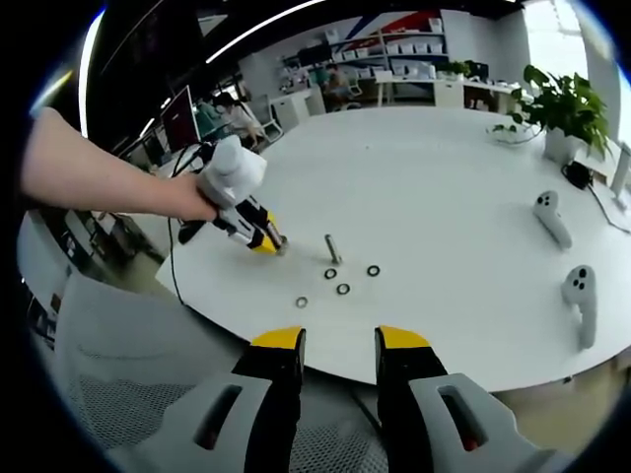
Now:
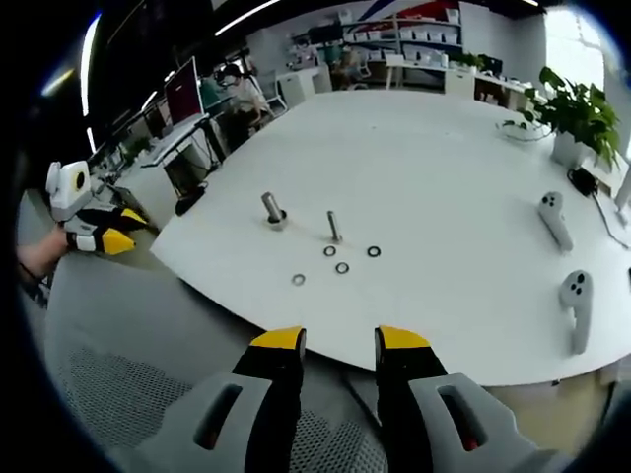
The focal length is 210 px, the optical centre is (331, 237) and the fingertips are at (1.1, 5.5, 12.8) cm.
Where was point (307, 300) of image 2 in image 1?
[311, 321]
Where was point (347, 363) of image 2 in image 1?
[354, 379]
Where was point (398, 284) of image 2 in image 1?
[399, 299]
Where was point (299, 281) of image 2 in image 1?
[302, 304]
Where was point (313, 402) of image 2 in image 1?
[320, 418]
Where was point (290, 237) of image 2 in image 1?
[291, 262]
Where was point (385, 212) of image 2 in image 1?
[382, 230]
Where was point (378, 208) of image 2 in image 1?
[375, 227]
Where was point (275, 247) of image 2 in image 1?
[276, 273]
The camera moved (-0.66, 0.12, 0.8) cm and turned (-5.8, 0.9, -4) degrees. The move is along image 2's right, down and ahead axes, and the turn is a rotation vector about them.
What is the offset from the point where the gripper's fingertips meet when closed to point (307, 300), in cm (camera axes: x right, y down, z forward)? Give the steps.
In image 1: (311, 321)
Lens distortion: small
With the camera's turn undone = (311, 321) rotated by (5.8, -0.9, 4) degrees = (303, 296)
Disparity in x = 303 - 307 = -4 px, too small to triangulate
Estimated depth ~ 26.3 cm
Right of the camera ~ -3.2 cm
Down from the camera ~ 8.1 cm
Offset = (right, down, depth) - fingertips = (-3.2, 8.1, 26.3) - (1.1, 5.5, 12.8) = (-4.3, 2.6, 13.5) cm
Between the fingers? no
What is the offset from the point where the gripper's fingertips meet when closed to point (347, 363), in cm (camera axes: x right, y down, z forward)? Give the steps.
In image 1: (354, 379)
Lens distortion: too large to triangulate
Estimated depth ~ 20.3 cm
Right of the camera ~ 1.8 cm
Down from the camera ~ 14.0 cm
Offset = (right, down, depth) - fingertips = (1.8, 14.0, 20.3) - (1.1, 5.5, 12.8) = (0.7, 8.5, 7.5) cm
Between the fingers? no
